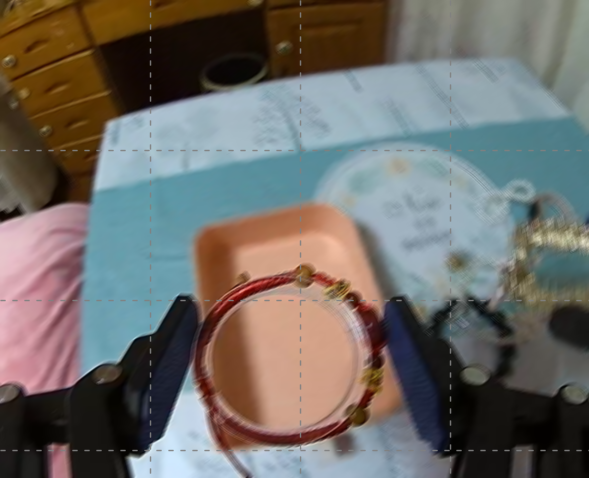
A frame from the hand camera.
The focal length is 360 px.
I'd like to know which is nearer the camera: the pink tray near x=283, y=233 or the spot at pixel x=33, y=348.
The pink tray near x=283, y=233.
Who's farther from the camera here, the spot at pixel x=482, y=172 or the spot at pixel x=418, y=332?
The spot at pixel x=482, y=172.
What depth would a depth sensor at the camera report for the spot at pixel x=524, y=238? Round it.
Roughly 15 cm.
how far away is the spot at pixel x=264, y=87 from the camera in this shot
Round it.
Roughly 45 cm.
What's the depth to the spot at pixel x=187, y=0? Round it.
Roughly 75 cm.
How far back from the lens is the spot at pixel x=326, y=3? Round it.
Roughly 82 cm.
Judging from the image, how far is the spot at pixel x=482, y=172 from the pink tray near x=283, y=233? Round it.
Roughly 23 cm.
